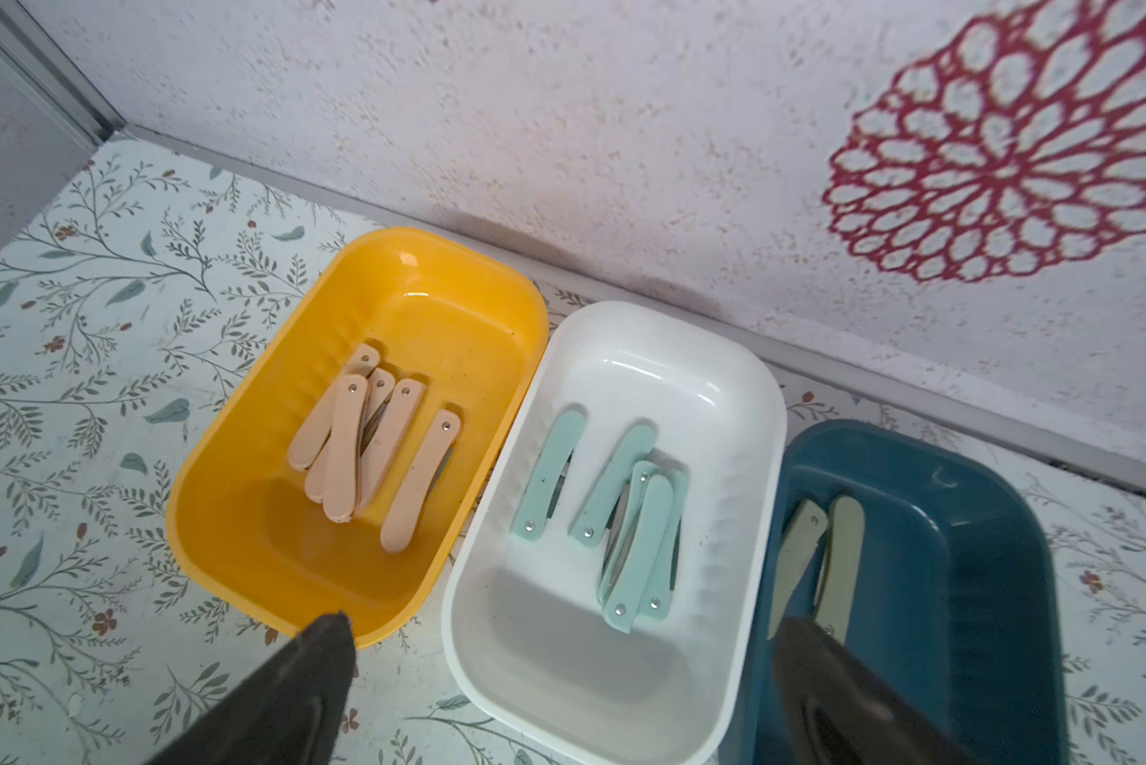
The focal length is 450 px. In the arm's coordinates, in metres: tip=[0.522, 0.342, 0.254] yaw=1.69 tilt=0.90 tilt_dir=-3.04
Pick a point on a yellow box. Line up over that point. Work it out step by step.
Yellow box: at (452, 316)
Spot straight below the gripper: (556, 624)
Offset right in the image ≈ -0.091 m
Offset up in the image ≈ 0.216 m
Image right, in the arm's axes = (cos(yaw), sin(yaw)) = (cos(1.69), sin(1.69)) = (-0.119, 0.993)
Image up, in the arm's axes = (-sin(yaw), cos(yaw)) = (-0.993, -0.119)
Move = offset right × image right + offset up × image up = -0.091 × (-0.119, 0.993) + 0.216 × (-0.993, -0.119) = (-0.204, -0.116) m
New position = tip + move = (0.522, 0.342) + (-0.204, -0.116) = (0.318, 0.226) m
Length of the move = √((-0.204)² + (-0.116)²) = 0.235 m
Lined up already (within 0.02 m)? 0.235 ≥ 0.02, so no
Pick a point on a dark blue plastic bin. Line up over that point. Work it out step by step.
Dark blue plastic bin: at (951, 628)
Spot straight below the gripper: (556, 624)
Offset right in the image ≈ 0.271 m
Offset up in the image ≈ -0.001 m
Image right, in the arm's axes = (cos(yaw), sin(yaw)) = (cos(1.69), sin(1.69)) = (-0.119, 0.993)
Image up, in the arm's axes = (-sin(yaw), cos(yaw)) = (-0.993, -0.119)
Move = offset right × image right + offset up × image up = 0.271 × (-0.119, 0.993) + (-0.001) × (-0.993, -0.119) = (-0.031, 0.269) m
New position = tip + move = (0.522, 0.342) + (-0.031, 0.269) = (0.491, 0.611) m
Length of the move = √((-0.031)² + 0.269²) = 0.271 m
Lined up already (within 0.02 m)? 0.271 ≥ 0.02, so no
